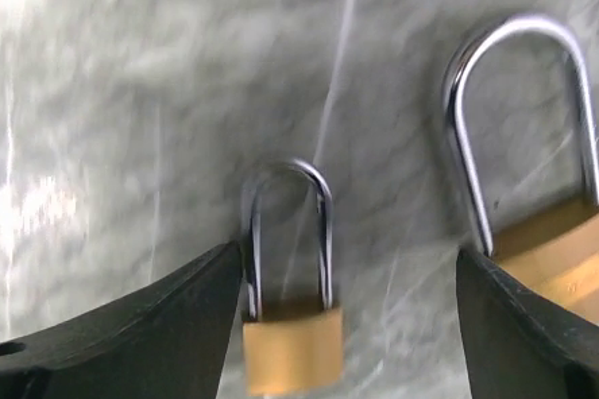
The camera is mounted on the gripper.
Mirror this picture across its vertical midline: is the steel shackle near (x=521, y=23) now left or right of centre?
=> left
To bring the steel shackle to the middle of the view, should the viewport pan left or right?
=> right
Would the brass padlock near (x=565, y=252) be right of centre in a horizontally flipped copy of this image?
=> no
